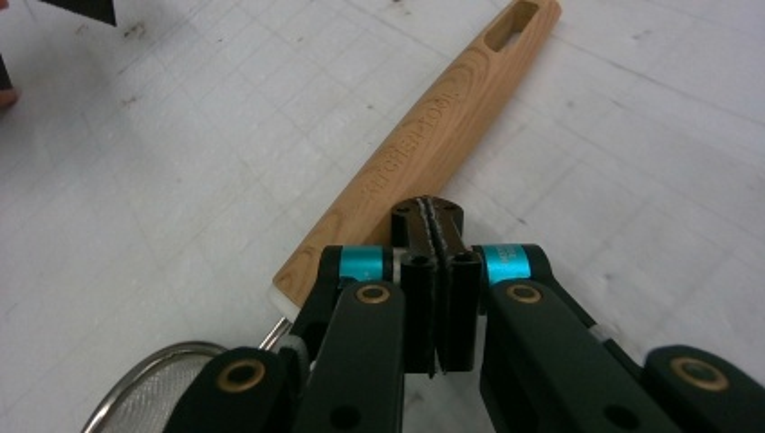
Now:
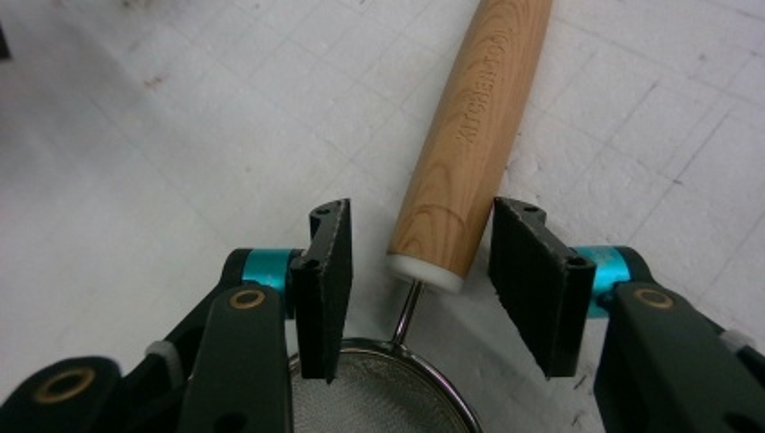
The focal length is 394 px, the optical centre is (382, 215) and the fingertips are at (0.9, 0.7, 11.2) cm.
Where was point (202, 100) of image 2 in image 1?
[161, 118]
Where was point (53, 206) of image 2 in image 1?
[33, 200]
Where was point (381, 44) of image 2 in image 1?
[306, 77]
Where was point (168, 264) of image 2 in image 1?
[101, 256]
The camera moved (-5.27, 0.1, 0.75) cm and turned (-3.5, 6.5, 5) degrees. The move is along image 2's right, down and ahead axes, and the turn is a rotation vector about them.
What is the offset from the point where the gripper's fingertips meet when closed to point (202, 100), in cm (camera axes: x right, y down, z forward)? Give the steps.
Match in image 1: (161, 118)
Lens distortion: small
Without the rotation = (161, 118) rotated by (3.5, -6.5, -5) degrees = (84, 107)
Disparity in x = 84 - 202 = -118 px
Pixels from centre = 84 - 382 = -298 px
Depth = (focal length * move right - pixels from centre * move ahead) / disparity = (394 * (-5.27) - (-298) * 0.75) / (-118) = (-2076.38 - (-223.5)) / (-118) = -1852.88 / (-118) = 15.7 cm
Right of the camera = (x - centre x) * depth / focal length = (202 - 382) * 15.7 / 394 = -7.2 cm
Down from the camera = (y - centre y) * depth / focal length = (100 - 215) * 15.7 / 394 = -4.6 cm
Offset = (right, down, depth) - fingertips = (-7.2, -4.6, 15.7) - (0.9, 0.7, 11.2) = (-8.1, -5.3, 4.5) cm
If I closed now, would that point be between the fingertips? no
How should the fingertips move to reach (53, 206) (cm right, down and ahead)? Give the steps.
Match in image 1: (33, 200)
Lens distortion: small
Without the rotation = (33, 200) rotated by (3.5, -6.5, -5) degrees = (-58, 209)
Disparity in x = -58 - 53 = -111 px
Pixels from centre = -58 - 382 = -440 px
Depth = (focal length * move right - pixels from centre * move ahead) / disparity = (394 * (-5.27) - (-440) * 0.75) / (-111) = (-2076.38 - (-330)) / (-111) = -1746.38 / (-111) = 15.7 cm
Right of the camera ≈ -13.3 cm
Down from the camera ≈ -0.4 cm
Offset = (right, down, depth) - fingertips = (-13.3, -0.4, 15.7) - (0.9, 0.7, 11.2) = (-14.2, -1.1, 4.5) cm
If I closed now, would that point be between the fingertips? no
